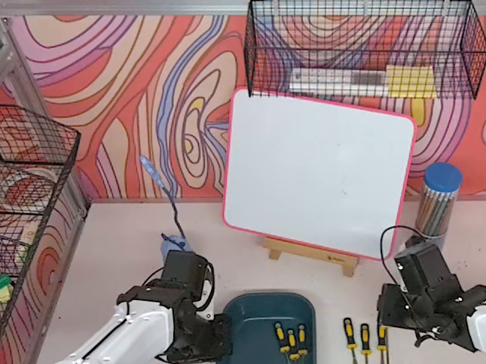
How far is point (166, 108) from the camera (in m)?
1.09
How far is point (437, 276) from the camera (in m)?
0.74
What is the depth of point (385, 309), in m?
0.85
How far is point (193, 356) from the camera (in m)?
0.81
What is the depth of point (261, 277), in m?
1.10
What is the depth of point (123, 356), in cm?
55.4
